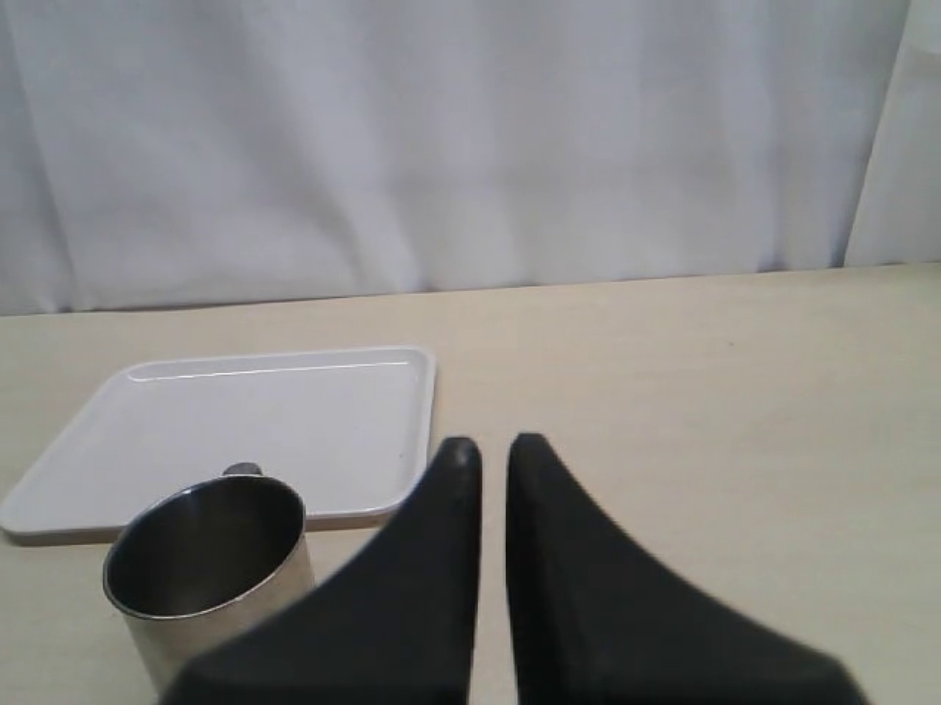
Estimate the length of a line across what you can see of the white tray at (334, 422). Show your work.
Actual size ~ 27.6 cm
Edges: (41, 456), (429, 431)
Size in pixels = sqrt((429 - 41)**2 + (456 - 431)**2) = 389 px
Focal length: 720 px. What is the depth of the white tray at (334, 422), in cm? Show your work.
Distance = focal length * actual size / size in pixels = 720 * 27.6 / 389 = 51.1 cm
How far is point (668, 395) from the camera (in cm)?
54.3
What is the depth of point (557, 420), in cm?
52.3
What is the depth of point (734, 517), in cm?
42.3
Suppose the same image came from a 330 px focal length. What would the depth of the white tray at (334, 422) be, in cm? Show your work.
Distance = focal length * actual size / size in pixels = 330 * 27.6 / 389 = 23.4 cm
